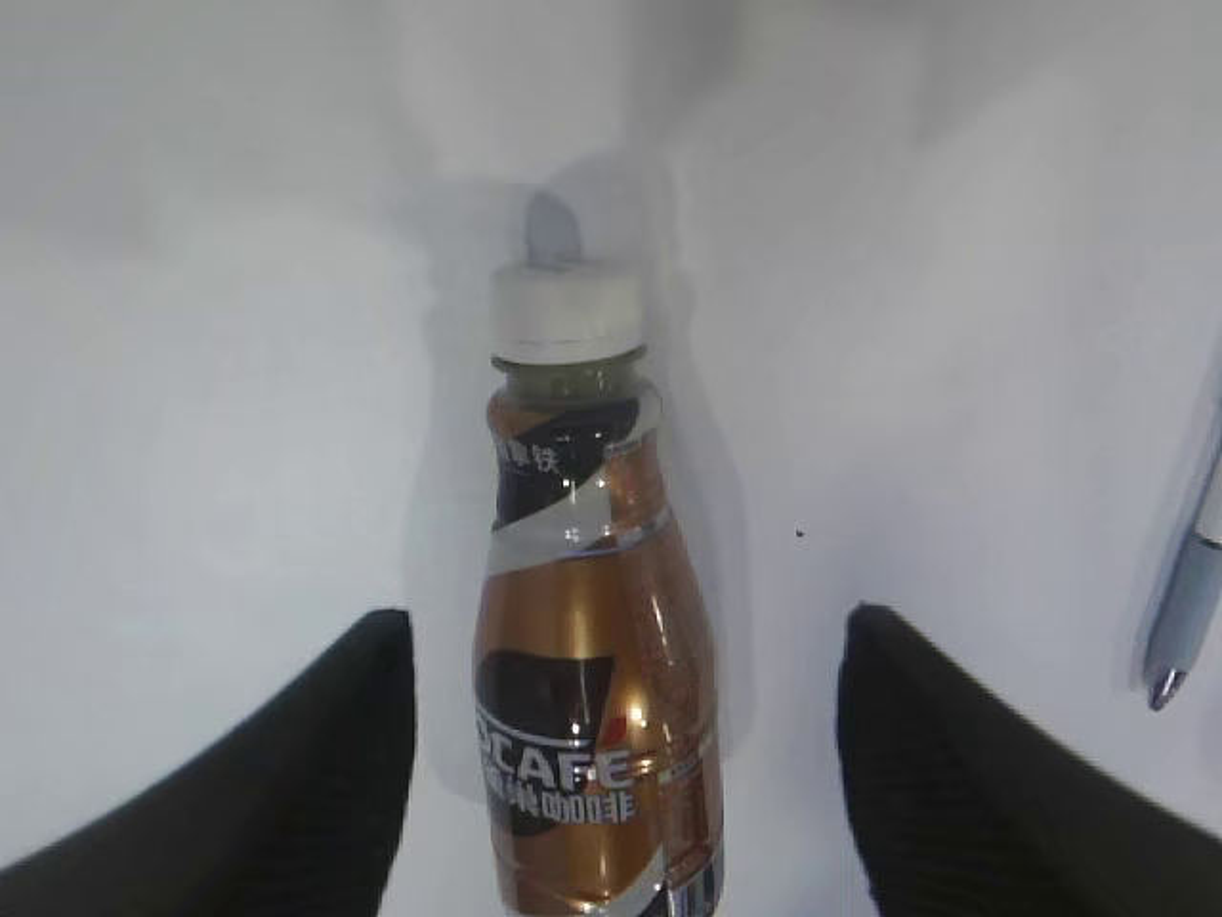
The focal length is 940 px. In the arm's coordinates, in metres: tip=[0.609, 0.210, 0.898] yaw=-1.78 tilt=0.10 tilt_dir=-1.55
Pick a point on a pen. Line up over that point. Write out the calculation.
Pen: at (1194, 591)
Spot straight below the gripper: (589, 451)
Error right in the image ≈ 0.171 m
Error up in the image ≈ -0.059 m
Image right, in the arm's axes = (cos(yaw), sin(yaw)) = (cos(-1.78), sin(-1.78)) = (-0.208, -0.978)
Image up, in the arm's axes = (-sin(yaw), cos(yaw)) = (0.978, -0.208)
Move = error right * image right + error up * image up = 0.171 * (-0.208, -0.978) + (-0.059) * (0.978, -0.208) = (-0.093, -0.155) m
New position = tip + move = (0.609, 0.210) + (-0.093, -0.155) = (0.516, 0.055) m
Distance to move = sqrt((-0.093)^2 + (-0.155)^2) = 0.181 m
Lined up before moving (within 0.02 m)? 0.181 >= 0.02, so no
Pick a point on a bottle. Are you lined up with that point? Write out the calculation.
Bottle: at (596, 692)
Spot straight below the gripper: (589, 451)
Error right in the image ≈ 0.001 m
Error up in the image ≈ -0.050 m
Image right, in the arm's axes = (cos(yaw), sin(yaw)) = (cos(-1.78), sin(-1.78)) = (-0.208, -0.978)
Image up, in the arm's axes = (-sin(yaw), cos(yaw)) = (0.978, -0.208)
Move = error right * image right + error up * image up = 0.001 * (-0.208, -0.978) + (-0.050) * (0.978, -0.208) = (-0.049, 0.009) m
New position = tip + move = (0.609, 0.210) + (-0.049, 0.009) = (0.560, 0.219) m
Distance to move = sqrt((-0.049)^2 + 0.009^2) = 0.050 m
Lined up (within 0.02 m)? 0.050 >= 0.02, so no
